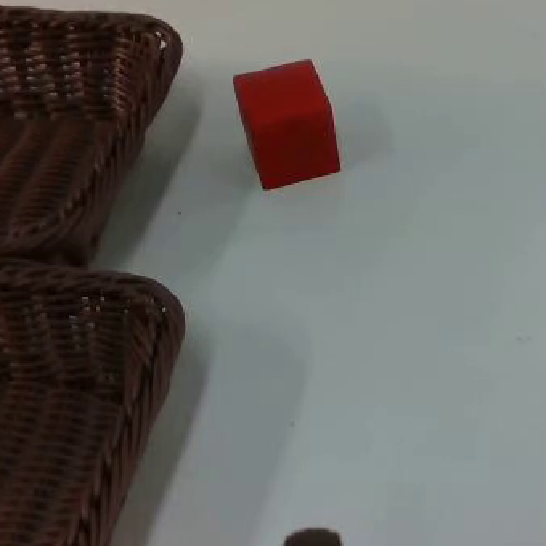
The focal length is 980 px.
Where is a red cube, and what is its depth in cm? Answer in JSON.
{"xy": [286, 124], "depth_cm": 55.2}
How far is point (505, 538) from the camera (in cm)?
42.4
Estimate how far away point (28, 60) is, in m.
0.608
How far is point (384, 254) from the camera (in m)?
0.541
